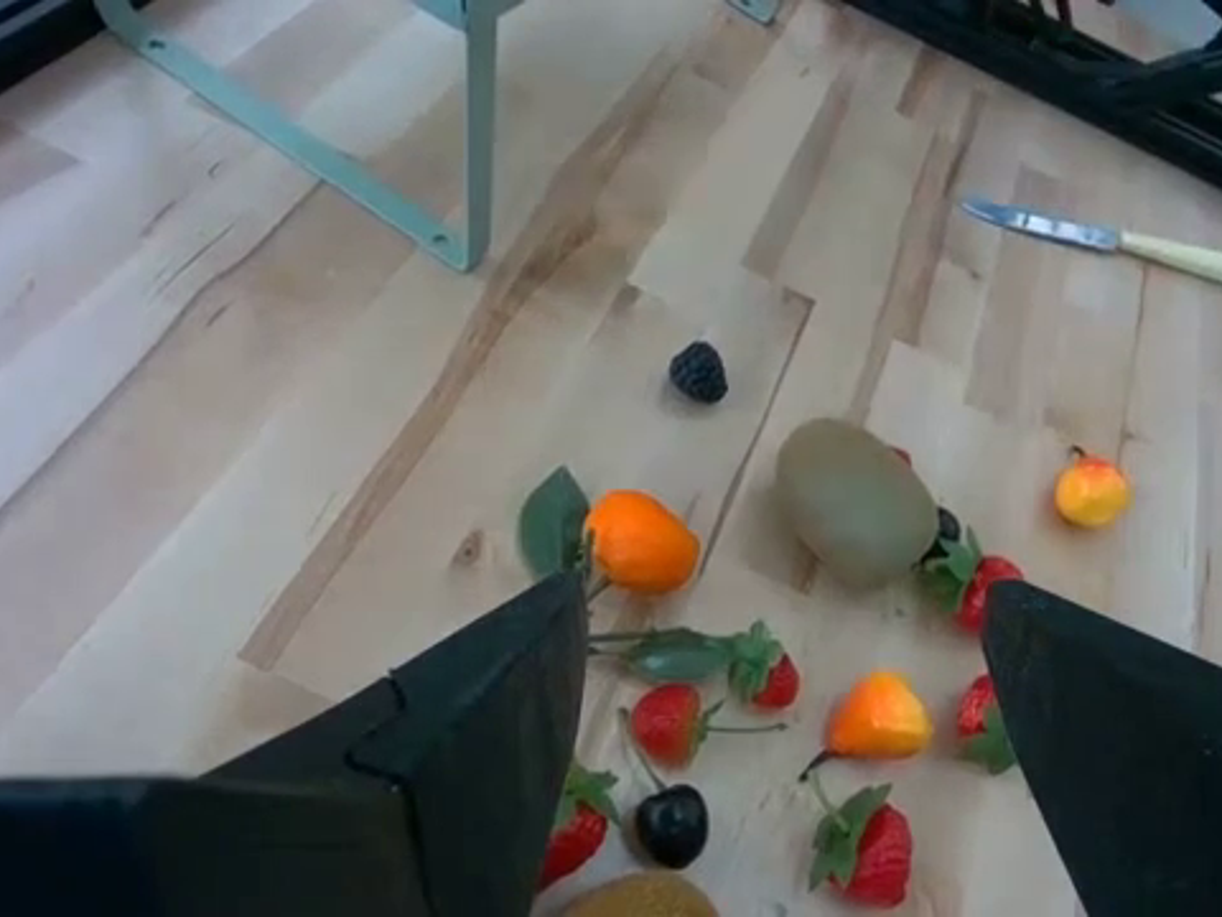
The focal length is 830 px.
Question: In the camera image, which one lacks the other on its right side: the round orange located at (642, 536) or the kiwi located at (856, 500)?
Answer: the kiwi

Question: If you number the objects in this photo along a horizontal line so that the kiwi gets a larger number than the round orange located at (642, 536), do you start counting from the right or left?
Answer: left

